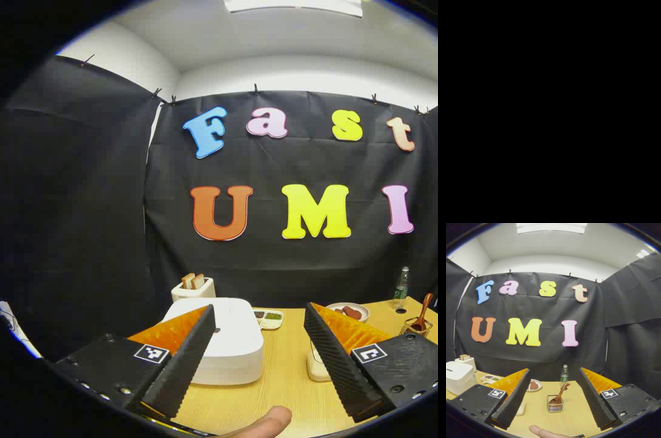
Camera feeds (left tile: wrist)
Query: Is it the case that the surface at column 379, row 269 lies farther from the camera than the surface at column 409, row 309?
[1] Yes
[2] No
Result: 1
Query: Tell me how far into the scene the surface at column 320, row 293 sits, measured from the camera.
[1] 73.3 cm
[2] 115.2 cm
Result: 1
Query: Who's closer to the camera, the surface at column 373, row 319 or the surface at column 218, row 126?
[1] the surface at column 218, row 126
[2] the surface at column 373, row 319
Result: 2
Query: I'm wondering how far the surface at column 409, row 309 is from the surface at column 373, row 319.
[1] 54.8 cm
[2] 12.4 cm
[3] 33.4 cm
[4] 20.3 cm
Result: 4
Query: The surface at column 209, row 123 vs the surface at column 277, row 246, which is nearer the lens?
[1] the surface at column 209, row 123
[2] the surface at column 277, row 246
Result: 2
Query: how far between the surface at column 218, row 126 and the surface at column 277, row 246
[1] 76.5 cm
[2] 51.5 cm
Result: 1
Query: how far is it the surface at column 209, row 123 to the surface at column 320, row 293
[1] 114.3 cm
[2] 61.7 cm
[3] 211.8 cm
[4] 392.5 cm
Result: 1
